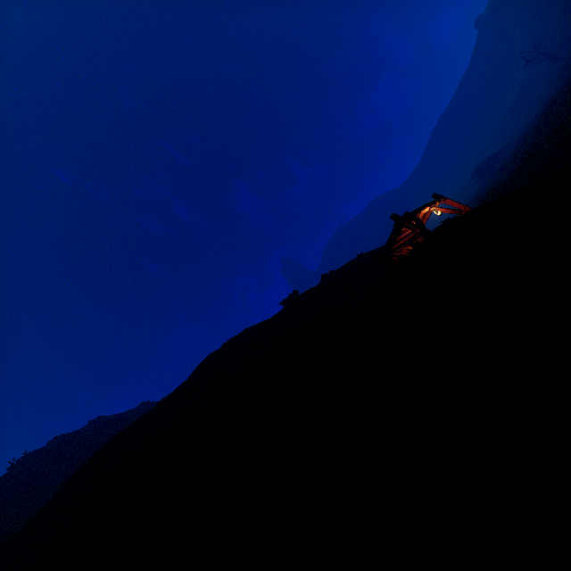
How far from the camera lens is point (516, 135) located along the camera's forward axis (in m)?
47.5

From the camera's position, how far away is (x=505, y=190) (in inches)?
696

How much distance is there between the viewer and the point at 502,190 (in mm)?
18172

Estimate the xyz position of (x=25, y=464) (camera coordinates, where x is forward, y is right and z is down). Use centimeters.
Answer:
(2536, -2310, 1589)

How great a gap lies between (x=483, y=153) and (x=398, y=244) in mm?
71392

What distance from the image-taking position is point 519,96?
5584cm

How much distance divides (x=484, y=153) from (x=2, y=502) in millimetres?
92481

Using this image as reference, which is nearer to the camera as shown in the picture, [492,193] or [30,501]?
[492,193]

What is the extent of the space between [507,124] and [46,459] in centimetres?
8780

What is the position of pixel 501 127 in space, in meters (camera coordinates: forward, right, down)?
(60.06, 45.52, -33.32)

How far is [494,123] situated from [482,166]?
27.3 meters

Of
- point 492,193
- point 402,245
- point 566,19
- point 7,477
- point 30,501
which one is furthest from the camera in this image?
point 566,19

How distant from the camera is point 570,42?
146 feet

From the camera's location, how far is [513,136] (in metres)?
49.6

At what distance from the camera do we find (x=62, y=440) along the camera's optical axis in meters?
28.1

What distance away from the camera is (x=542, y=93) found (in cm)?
4888

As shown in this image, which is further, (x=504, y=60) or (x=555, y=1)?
(x=504, y=60)

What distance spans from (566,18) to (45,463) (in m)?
87.8

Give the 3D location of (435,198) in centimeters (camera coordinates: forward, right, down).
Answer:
(1409, 742, -429)

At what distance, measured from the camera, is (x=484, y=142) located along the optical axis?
6975cm

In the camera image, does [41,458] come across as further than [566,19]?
No

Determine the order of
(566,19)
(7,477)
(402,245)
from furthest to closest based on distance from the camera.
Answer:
(566,19), (7,477), (402,245)

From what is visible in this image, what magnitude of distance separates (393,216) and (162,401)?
11974mm
